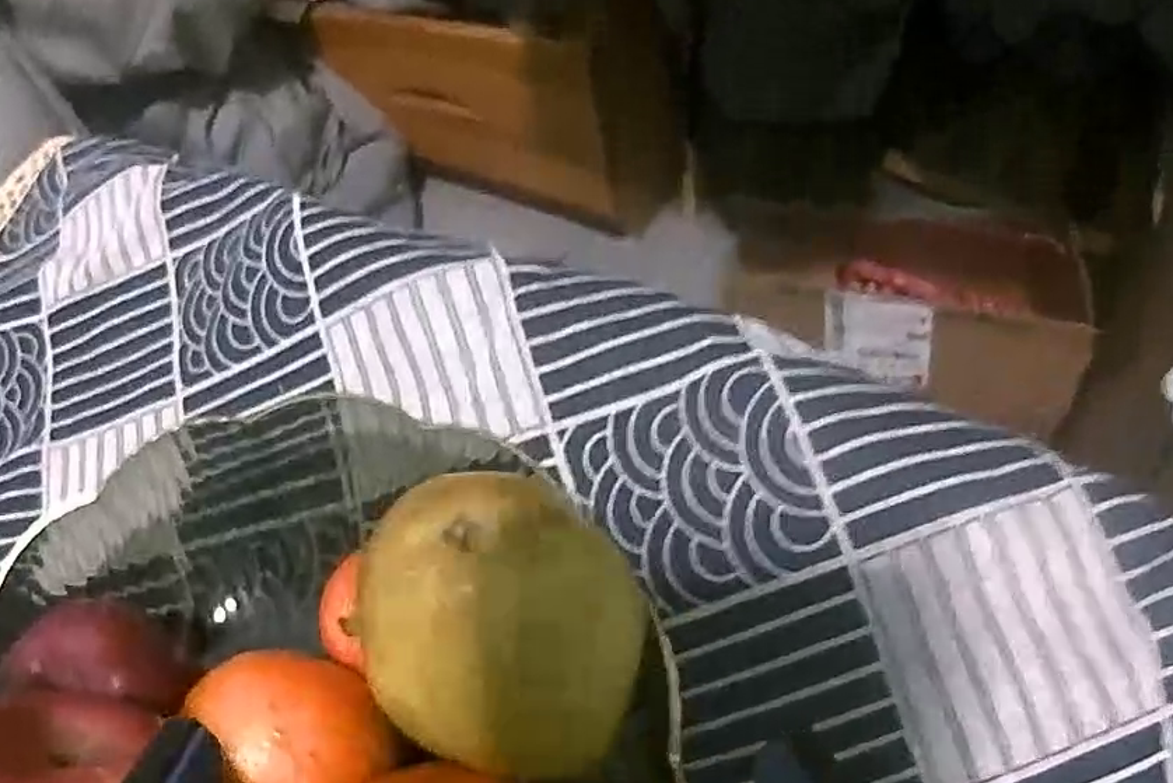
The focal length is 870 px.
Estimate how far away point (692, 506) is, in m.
0.25
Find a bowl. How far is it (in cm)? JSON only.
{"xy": [221, 523], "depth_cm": 29.5}
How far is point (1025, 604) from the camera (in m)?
0.20
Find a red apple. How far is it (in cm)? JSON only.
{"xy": [27, 762], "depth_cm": 15.9}
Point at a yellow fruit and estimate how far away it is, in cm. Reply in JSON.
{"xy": [501, 617], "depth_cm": 16.6}
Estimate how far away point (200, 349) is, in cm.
34.0
